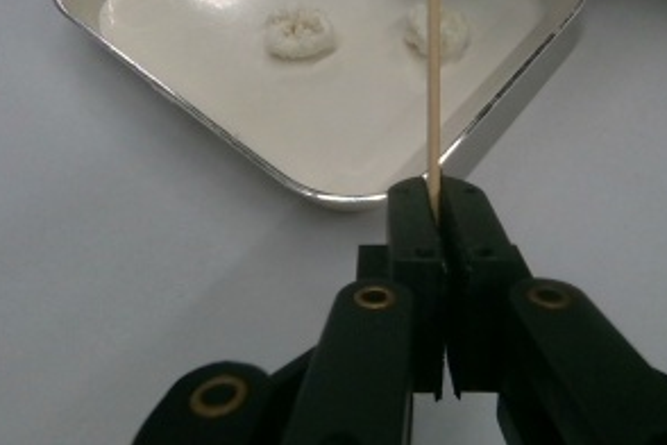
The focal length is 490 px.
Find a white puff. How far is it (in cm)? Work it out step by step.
Pixel: (300, 37)
Opposite edges: (266, 32), (332, 32)
Size in the image = 332 − 266 = 66 px
Physical size ≈ 2.3 cm
Distance from the camera = focal length × physical size ÷ size in the image = 490 × 2.3 ÷ 66 = 17.1 cm
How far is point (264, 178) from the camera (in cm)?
15.1
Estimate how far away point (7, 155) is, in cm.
14.8
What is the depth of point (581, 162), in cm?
16.5
